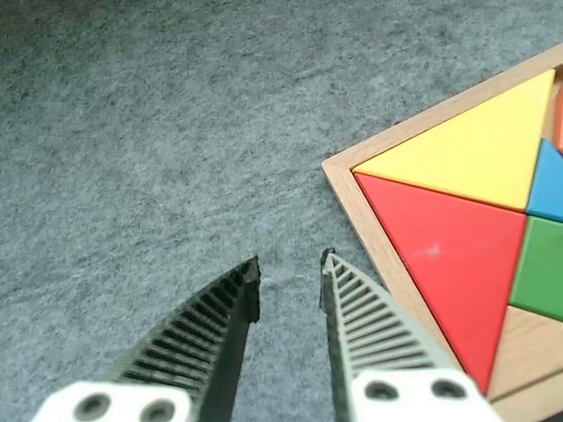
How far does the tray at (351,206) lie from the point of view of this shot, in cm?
I'd say 17.0 cm.
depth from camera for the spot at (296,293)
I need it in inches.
Somewhere near 6.7 in.
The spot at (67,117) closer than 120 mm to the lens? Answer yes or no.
no
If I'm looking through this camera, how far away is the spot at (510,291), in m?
It's about 0.143 m away.
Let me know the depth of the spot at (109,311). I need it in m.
0.190 m.
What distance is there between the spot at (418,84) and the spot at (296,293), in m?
Just about 0.117 m.
